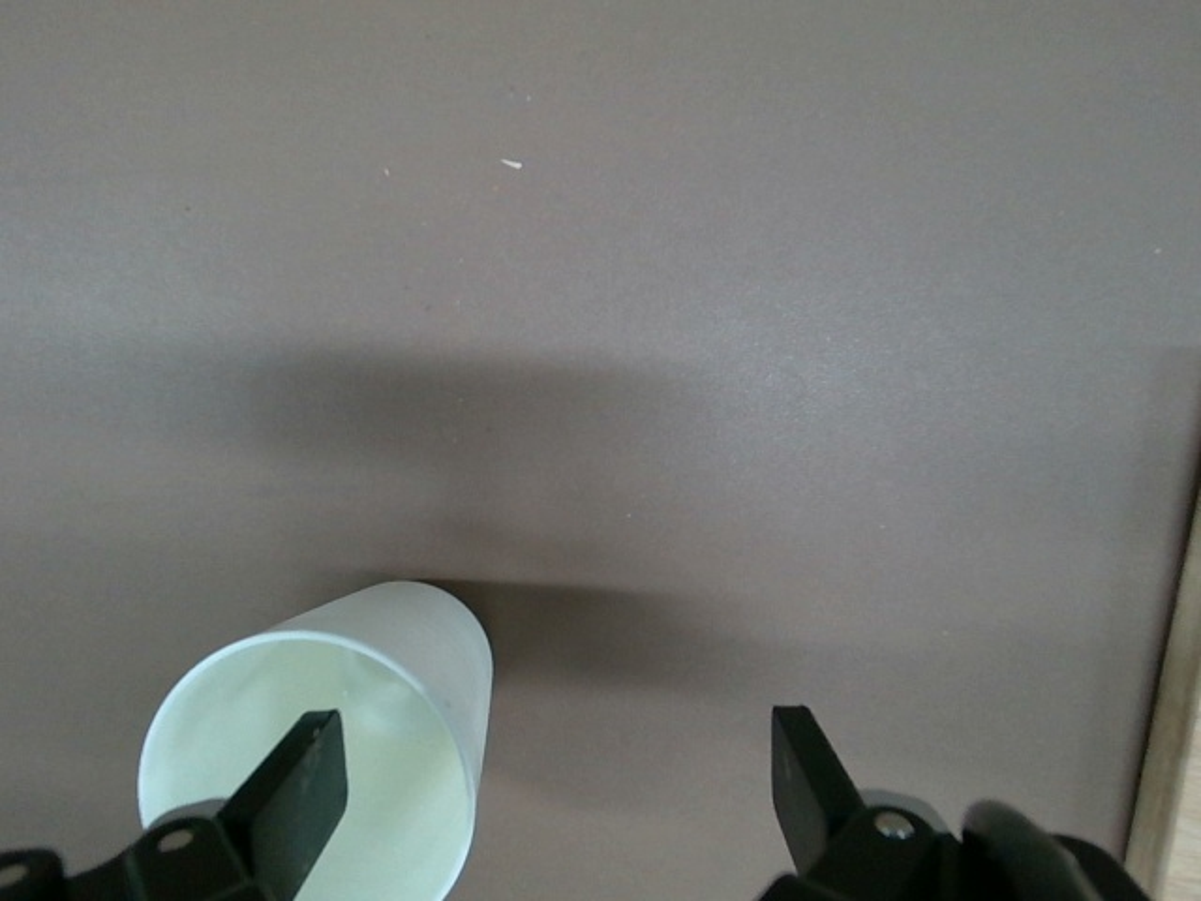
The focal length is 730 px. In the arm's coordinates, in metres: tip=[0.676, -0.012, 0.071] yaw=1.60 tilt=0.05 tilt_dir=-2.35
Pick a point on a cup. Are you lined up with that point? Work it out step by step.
Cup: at (387, 725)
Going straight down, the gripper lands at: (577, 618)
Gap right in the picture ≈ -0.064 m
Gap up in the picture ≈ -0.036 m
Picture right, in the arm's axes = (cos(yaw), sin(yaw)) = (cos(1.60), sin(1.60)) = (-0.029, 1.000)
Picture up, in the arm's axes = (-sin(yaw), cos(yaw)) = (-1.000, -0.029)
Move = gap right · picture right + gap up · picture up = -0.064 · (-0.029, 1.000) + (-0.036) · (-1.000, -0.029) = (0.038, -0.063) m
New position = tip + move = (0.676, -0.012) + (0.038, -0.063) = (0.714, -0.075) m
Distance to move = √(0.038² + (-0.063)²) = 0.074 m
Lined up (within 0.02 m)? 0.074 ≥ 0.02, so no
